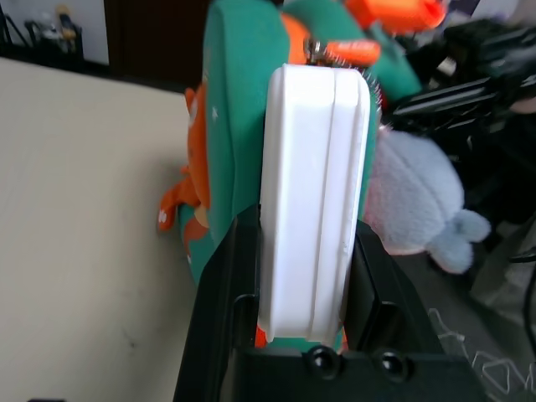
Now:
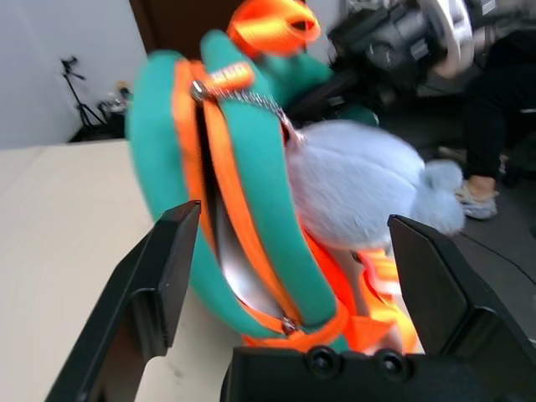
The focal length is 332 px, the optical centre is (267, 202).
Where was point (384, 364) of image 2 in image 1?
on the gripper
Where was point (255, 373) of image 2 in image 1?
on the gripper
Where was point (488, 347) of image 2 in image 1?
on the gripper
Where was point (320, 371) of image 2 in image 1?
on the gripper
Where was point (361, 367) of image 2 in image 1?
on the gripper
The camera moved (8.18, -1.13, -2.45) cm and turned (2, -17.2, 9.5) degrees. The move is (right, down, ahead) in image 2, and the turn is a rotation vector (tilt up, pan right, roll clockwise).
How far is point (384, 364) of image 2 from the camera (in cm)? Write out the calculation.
Match in image 1: it moves with the camera, so can't triangulate
Depth by eye ~ 6.3 cm
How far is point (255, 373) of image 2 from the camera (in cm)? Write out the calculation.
Match in image 1: it moves with the camera, so can't triangulate
Depth by eye ~ 6.1 cm
